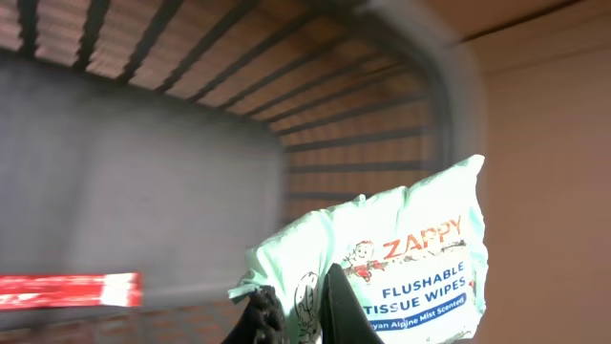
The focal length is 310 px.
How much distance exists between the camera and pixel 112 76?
11.34 inches

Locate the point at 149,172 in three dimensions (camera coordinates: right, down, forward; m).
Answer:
(-0.171, 0.000, 0.337)

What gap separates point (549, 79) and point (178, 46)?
1.770 feet

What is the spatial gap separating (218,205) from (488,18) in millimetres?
455

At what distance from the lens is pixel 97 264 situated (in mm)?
301

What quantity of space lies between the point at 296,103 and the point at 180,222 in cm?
19.0

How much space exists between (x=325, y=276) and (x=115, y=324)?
0.987 feet

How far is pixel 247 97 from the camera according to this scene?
342mm

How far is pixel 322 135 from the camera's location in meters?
0.388

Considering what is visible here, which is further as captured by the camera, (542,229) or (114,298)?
(542,229)

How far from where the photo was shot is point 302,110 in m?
0.371

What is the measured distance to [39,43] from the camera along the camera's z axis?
23.6 centimetres

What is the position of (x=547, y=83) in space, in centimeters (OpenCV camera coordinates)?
(38.0, -14.0, 48.2)

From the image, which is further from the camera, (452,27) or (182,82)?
(452,27)

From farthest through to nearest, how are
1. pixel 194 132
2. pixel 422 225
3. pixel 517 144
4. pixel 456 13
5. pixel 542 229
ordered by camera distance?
pixel 517 144, pixel 542 229, pixel 456 13, pixel 194 132, pixel 422 225

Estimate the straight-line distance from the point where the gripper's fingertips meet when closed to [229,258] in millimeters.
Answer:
321

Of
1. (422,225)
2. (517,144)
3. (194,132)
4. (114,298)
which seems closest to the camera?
(422,225)

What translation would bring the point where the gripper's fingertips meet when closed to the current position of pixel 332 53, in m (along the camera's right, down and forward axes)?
(0.022, -0.130, 0.154)

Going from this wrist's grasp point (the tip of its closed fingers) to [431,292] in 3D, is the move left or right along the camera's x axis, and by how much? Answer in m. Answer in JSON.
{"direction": "right", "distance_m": 0.044}

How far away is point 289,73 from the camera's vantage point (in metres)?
0.287

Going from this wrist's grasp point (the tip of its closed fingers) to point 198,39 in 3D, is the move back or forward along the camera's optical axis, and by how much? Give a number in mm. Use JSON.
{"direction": "forward", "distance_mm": 141}

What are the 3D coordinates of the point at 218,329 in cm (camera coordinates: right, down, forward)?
(-8.7, 15.5, 30.5)

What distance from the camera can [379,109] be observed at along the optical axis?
0.323 metres

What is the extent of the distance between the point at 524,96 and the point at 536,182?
0.143 m

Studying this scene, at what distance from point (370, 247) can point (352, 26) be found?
0.562ft

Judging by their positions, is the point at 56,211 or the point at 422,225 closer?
the point at 422,225

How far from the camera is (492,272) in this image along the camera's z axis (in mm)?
501
